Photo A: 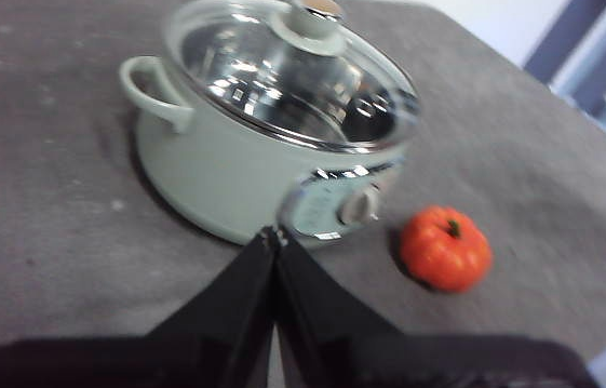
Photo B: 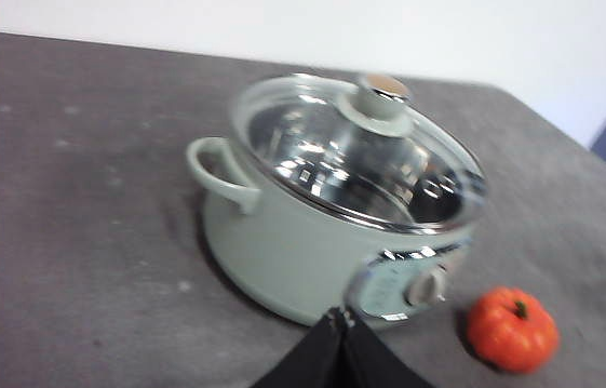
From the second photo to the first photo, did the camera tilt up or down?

Down.

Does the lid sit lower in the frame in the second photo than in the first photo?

Yes.

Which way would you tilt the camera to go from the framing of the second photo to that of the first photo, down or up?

Down.

